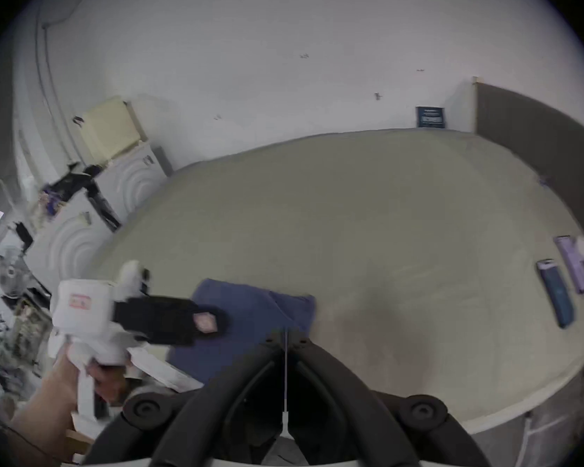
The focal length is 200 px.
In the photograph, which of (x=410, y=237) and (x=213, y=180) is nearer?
(x=410, y=237)

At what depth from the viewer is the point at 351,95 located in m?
0.89

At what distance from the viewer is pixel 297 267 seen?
14.64 inches

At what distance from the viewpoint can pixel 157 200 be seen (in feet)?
3.19

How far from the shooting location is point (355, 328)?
0.26 meters

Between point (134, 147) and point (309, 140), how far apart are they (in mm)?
1331

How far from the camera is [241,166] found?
3.082ft

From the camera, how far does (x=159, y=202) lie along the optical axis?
93.0 centimetres

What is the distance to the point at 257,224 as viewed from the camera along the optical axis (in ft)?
1.67

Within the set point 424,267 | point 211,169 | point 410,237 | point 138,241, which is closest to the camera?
point 424,267

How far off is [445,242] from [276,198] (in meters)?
0.45

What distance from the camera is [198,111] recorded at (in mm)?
1089

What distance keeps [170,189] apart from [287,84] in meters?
0.92

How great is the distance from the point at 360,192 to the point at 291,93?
829 millimetres

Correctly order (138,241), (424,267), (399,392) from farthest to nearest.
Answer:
1. (138,241)
2. (424,267)
3. (399,392)

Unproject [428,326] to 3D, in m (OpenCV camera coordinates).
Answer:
(0.201, 0.132, 0.225)

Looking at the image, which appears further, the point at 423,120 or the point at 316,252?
the point at 423,120

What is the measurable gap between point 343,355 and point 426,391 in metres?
0.13

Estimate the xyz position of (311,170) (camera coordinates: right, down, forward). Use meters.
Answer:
(0.071, -0.222, 0.679)

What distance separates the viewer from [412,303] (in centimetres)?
25.9

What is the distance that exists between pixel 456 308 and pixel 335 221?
0.991 feet

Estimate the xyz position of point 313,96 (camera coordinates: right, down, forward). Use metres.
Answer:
(0.120, -0.762, 0.933)

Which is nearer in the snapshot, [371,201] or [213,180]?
[371,201]
